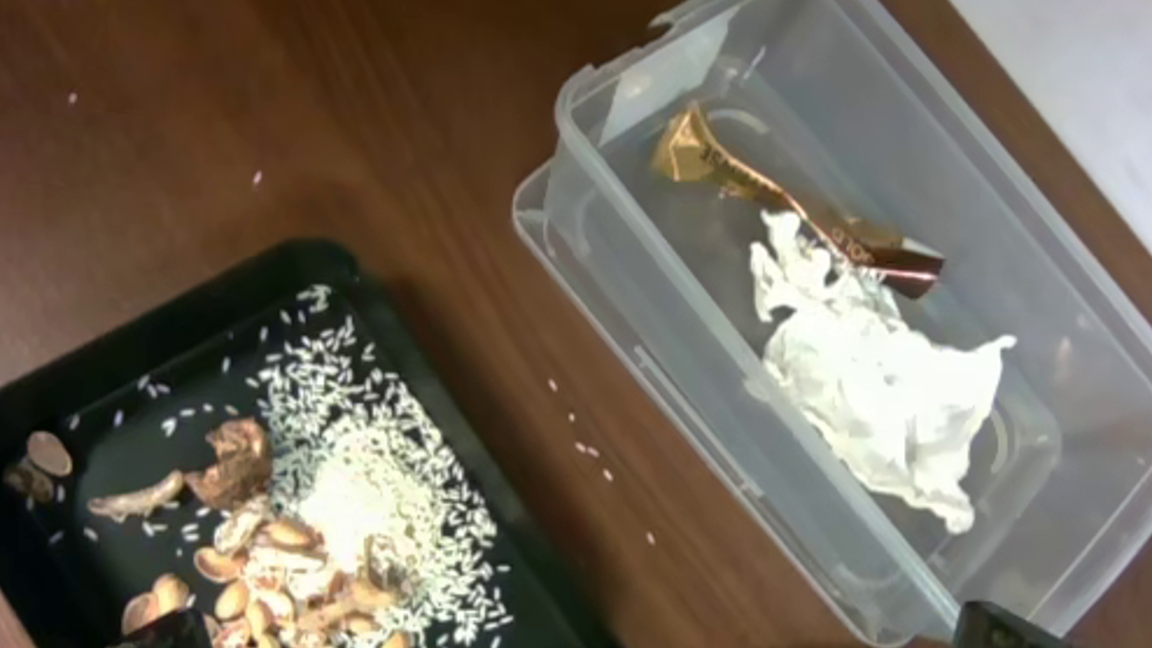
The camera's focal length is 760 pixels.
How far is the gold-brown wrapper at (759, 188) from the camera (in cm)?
42.6
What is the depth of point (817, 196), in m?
0.455
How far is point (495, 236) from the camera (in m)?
0.413
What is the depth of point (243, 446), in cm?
33.7
